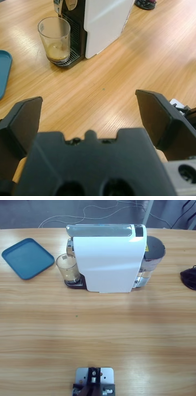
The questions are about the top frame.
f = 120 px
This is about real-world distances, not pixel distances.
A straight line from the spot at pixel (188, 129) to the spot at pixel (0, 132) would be one hundred seven millimetres long.
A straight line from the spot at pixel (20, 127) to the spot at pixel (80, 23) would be two hundred eighty millimetres long.
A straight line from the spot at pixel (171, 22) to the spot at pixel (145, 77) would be three hundred forty-seven millimetres long.
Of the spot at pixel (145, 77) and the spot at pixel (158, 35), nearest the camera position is the spot at pixel (145, 77).
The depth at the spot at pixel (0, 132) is sixty-six millimetres.
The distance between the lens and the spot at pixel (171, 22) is five hundred sixty-six millimetres.
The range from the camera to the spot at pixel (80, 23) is two hundred eighty-four millimetres.
